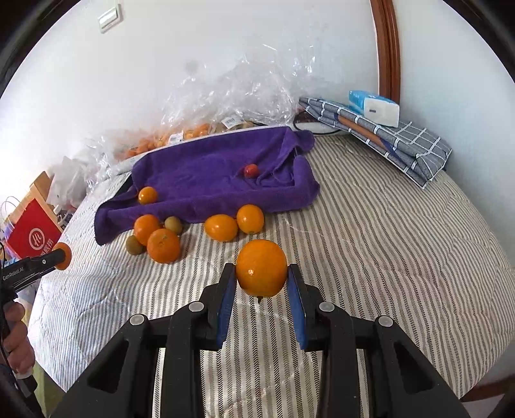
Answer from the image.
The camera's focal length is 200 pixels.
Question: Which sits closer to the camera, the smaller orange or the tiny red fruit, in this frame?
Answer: The smaller orange, it seems.

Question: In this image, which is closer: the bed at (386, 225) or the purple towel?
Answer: The bed is nearer the lens.

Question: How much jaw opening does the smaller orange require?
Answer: 3.0 centimeters, roughly.

